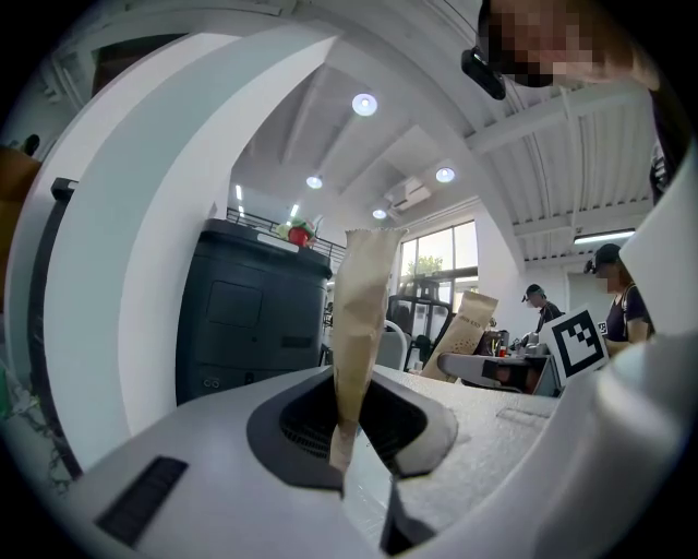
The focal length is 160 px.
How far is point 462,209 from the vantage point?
4355mm

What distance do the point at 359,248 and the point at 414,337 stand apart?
130.6 cm

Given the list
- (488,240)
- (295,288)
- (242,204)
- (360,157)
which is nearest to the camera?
(295,288)

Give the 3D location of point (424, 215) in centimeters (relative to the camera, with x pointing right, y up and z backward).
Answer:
(265.5, 225.4, -520.8)

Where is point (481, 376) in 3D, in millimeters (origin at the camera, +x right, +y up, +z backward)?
(145, -105, -135)

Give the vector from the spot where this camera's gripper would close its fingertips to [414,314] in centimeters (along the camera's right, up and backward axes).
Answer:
(49.0, -20.6, -105.7)

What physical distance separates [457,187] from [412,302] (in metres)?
5.310

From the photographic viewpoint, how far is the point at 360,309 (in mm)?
73

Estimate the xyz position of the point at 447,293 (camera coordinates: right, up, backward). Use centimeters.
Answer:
(329.3, -42.4, -497.1)

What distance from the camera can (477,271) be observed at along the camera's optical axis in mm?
4235

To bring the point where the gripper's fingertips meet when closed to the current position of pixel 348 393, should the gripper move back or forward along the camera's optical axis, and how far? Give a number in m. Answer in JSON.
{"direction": "back", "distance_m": 0.032}

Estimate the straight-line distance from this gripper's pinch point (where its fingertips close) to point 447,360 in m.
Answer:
0.139

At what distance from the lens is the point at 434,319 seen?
3.801ft

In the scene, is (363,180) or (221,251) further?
(363,180)

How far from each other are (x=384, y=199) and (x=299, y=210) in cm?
327.0

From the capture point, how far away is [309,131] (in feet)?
12.398

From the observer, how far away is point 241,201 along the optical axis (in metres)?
4.945

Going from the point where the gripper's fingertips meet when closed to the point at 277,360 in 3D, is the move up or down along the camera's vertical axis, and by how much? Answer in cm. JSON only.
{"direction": "down", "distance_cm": 21.3}

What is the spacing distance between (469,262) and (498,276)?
43.28 inches

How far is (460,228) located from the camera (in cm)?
479.3

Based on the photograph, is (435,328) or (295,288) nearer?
(295,288)

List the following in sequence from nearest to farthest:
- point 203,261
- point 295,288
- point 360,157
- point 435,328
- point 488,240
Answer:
1. point 203,261
2. point 295,288
3. point 435,328
4. point 488,240
5. point 360,157

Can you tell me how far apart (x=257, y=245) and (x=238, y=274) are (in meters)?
0.110

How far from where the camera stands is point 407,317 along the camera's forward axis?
1178 mm

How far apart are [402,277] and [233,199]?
7.076m

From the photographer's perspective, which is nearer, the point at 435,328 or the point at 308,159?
the point at 435,328

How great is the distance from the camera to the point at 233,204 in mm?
4884
